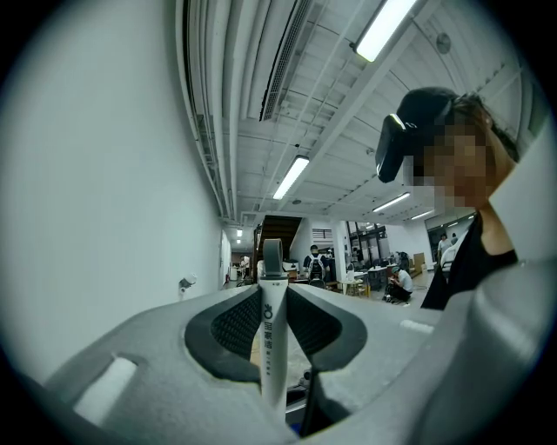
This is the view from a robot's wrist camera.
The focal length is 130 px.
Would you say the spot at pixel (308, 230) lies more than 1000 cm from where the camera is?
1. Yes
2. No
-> 2. No
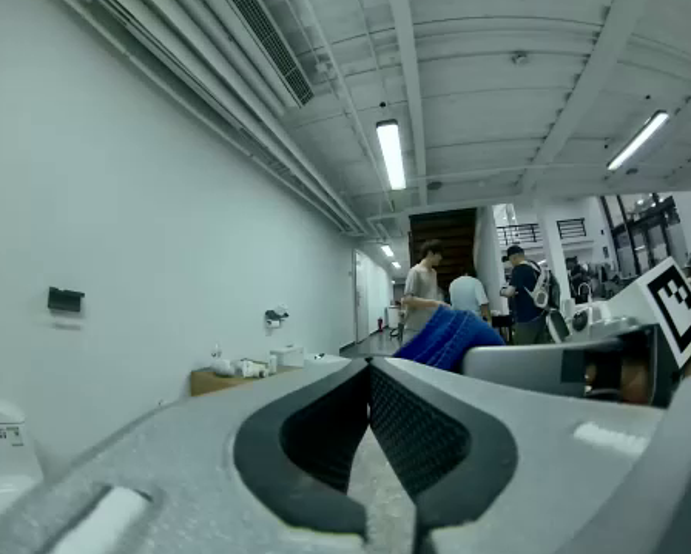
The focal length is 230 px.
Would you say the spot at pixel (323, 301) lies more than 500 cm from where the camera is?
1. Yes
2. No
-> 2. No
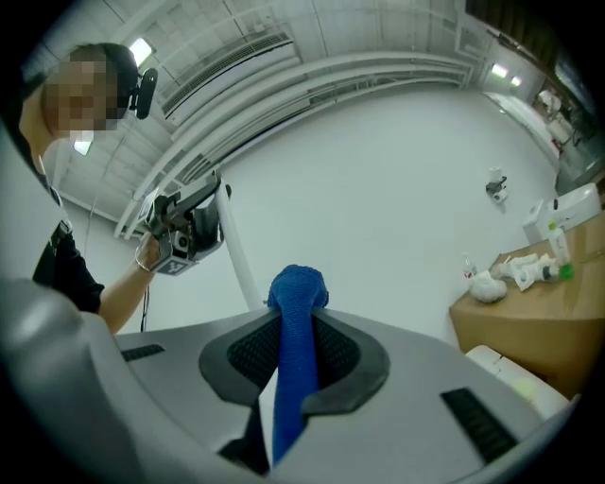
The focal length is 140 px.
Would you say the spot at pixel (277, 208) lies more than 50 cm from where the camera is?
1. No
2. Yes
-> 2. Yes
